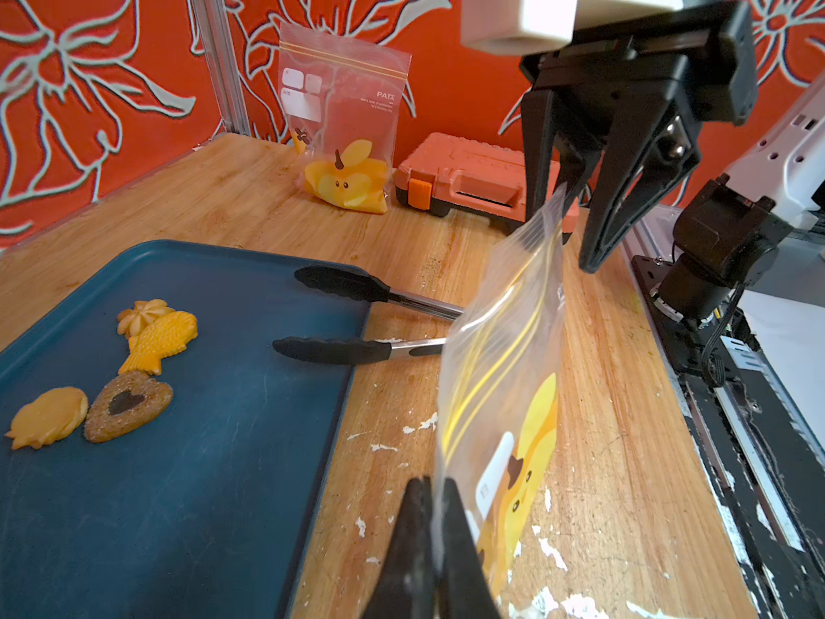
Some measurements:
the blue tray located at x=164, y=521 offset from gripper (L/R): 0.170 m left
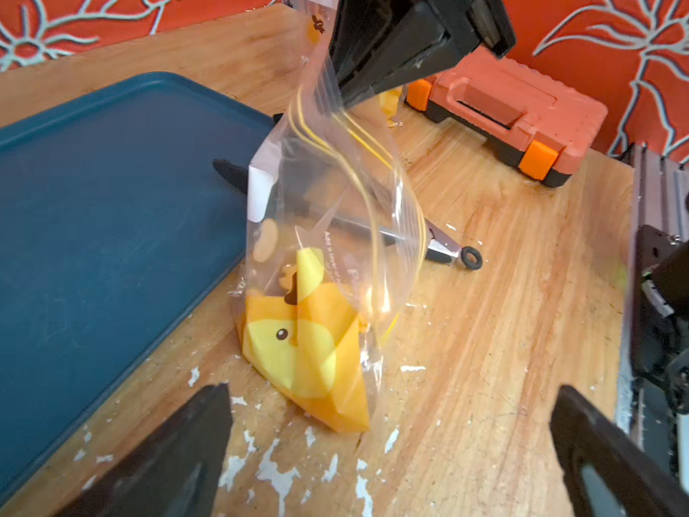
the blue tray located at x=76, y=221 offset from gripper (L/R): 0.259 m left
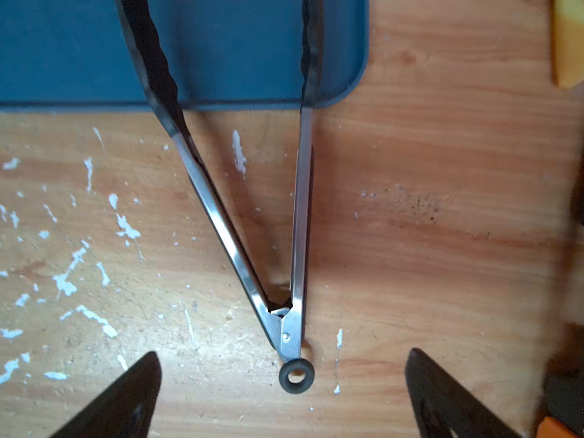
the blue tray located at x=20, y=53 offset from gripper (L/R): 0.178 m left
